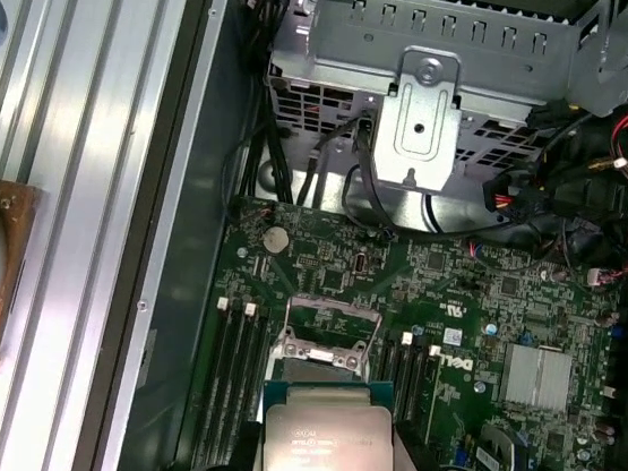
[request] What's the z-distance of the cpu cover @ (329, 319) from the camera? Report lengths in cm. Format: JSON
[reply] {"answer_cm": 33.7}
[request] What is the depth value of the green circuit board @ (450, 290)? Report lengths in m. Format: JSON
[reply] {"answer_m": 0.341}
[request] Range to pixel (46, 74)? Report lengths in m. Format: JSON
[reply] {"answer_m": 0.383}
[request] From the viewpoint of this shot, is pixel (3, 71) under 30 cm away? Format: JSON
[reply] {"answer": false}
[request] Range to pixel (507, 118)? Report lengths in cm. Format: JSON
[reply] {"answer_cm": 27.7}
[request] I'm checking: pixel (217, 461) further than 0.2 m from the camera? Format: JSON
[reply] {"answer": true}
